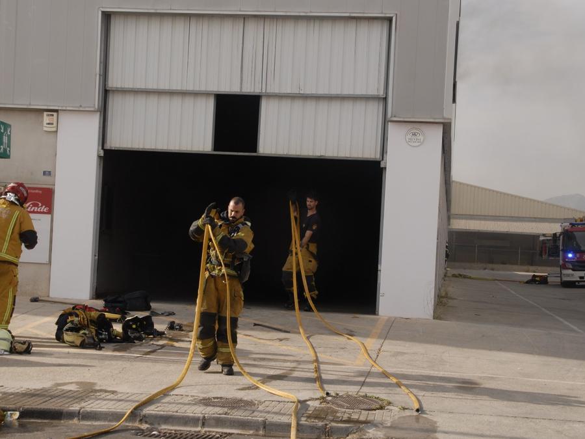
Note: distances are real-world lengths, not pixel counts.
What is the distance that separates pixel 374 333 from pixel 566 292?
17.1m

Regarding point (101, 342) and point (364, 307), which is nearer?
point (101, 342)

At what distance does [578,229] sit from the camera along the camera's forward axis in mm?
29006

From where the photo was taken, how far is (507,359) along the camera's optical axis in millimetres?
9384

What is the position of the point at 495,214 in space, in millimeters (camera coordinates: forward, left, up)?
(59583, -16283, 366)

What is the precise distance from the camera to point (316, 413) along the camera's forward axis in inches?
245

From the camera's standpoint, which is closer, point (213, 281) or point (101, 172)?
point (213, 281)

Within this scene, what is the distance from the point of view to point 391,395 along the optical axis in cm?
706

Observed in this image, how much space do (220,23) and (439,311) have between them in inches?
272

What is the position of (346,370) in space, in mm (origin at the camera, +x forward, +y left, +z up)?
(8217, -594, -1670)

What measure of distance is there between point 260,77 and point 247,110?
438 centimetres

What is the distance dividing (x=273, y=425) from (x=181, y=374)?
5.81ft

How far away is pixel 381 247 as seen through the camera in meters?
12.7

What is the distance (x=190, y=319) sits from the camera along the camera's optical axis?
1149 centimetres

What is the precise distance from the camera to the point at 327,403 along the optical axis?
6.60 meters

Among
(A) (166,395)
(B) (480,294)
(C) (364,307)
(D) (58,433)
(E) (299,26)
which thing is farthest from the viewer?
(B) (480,294)

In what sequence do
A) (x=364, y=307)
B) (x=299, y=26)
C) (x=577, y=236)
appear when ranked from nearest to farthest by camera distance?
(x=299, y=26) → (x=364, y=307) → (x=577, y=236)

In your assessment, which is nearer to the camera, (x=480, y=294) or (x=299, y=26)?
(x=299, y=26)

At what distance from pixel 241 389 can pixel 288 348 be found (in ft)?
8.01

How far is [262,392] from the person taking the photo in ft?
22.9

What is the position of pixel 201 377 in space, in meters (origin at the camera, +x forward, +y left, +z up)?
(7.57, 0.93, -1.61)

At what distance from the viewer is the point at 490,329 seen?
11990 millimetres

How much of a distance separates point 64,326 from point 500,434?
5.52m
